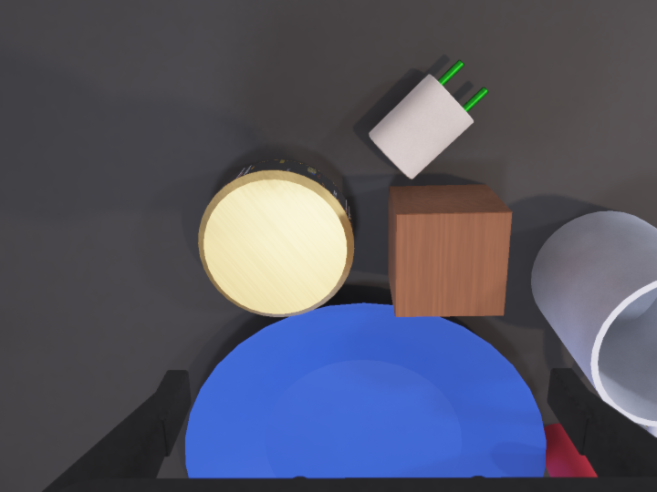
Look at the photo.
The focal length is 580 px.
viewer distance to the plate at (364, 403): 15 inches.
viewer distance to the spot at (437, 326): 13 inches.
viewer distance to the mug at (593, 294): 11 inches.
viewer distance to the charger at (423, 123): 12 inches.
viewer distance to the cylinder at (564, 455): 14 inches.
viewer distance to the cube at (447, 251): 11 inches.
the charger at (423, 123) → the spot at (615, 19) length: 4 inches.
